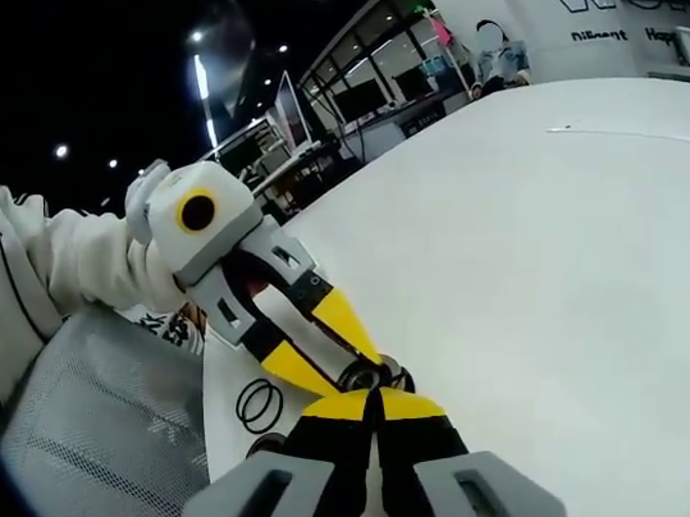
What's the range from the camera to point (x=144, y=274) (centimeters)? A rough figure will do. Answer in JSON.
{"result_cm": 21}

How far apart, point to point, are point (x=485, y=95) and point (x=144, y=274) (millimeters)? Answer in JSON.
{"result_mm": 2178}

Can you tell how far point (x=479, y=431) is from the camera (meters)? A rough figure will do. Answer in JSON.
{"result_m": 0.09}

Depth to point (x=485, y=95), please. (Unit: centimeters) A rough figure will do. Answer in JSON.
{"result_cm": 154}

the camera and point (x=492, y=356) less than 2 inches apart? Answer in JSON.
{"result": false}

